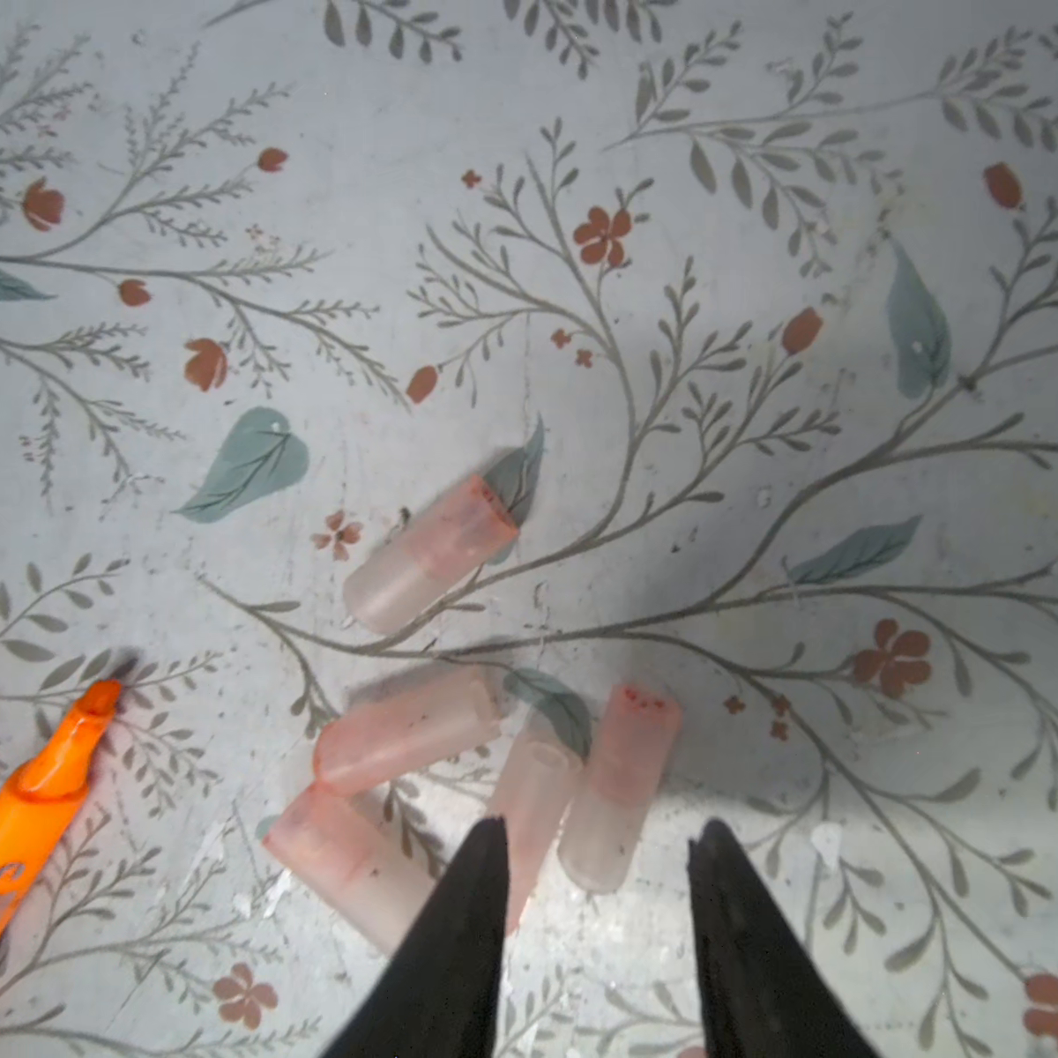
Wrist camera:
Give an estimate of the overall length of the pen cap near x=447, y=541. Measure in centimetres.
3.7 centimeters
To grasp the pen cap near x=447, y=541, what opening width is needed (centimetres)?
1.5 centimeters
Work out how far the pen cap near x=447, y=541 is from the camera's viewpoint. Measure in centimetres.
12.0 centimeters
